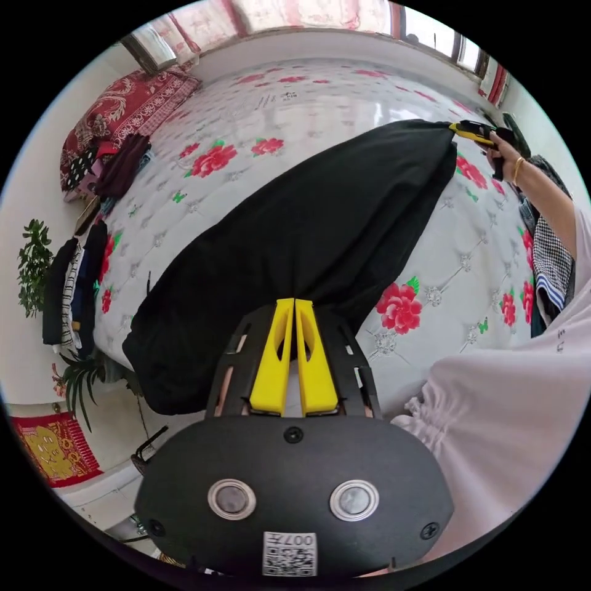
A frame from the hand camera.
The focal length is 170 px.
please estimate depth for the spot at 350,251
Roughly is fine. Roughly 24 centimeters
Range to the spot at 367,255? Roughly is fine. Roughly 24 centimeters
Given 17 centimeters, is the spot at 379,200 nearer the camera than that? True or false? False
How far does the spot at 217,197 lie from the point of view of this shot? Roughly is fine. Roughly 31 centimeters
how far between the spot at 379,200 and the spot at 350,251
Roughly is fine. Roughly 12 centimeters
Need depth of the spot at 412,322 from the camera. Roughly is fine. Roughly 23 centimeters
